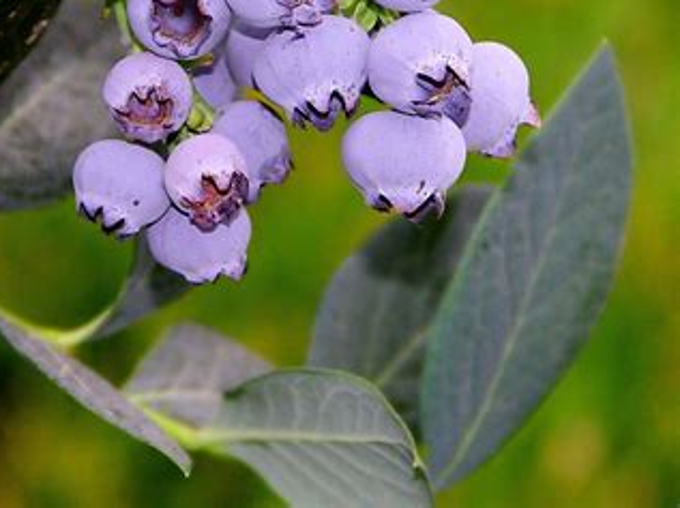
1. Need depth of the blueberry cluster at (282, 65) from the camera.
28.9 centimeters.
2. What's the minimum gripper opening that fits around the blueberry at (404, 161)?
1.3 centimeters.
